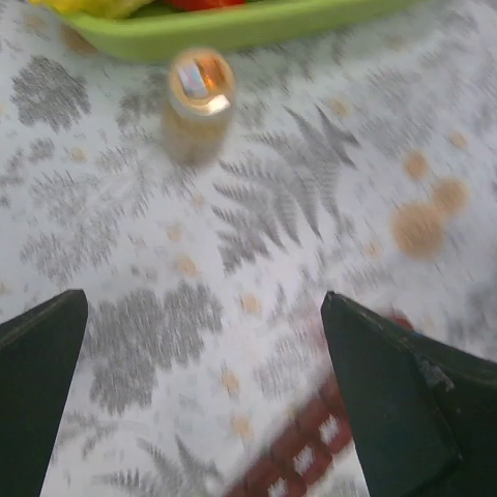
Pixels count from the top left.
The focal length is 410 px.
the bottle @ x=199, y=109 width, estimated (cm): 4.0
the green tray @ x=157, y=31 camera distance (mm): 247
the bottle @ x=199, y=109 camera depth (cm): 23.0
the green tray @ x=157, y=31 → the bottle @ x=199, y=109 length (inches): 2.5
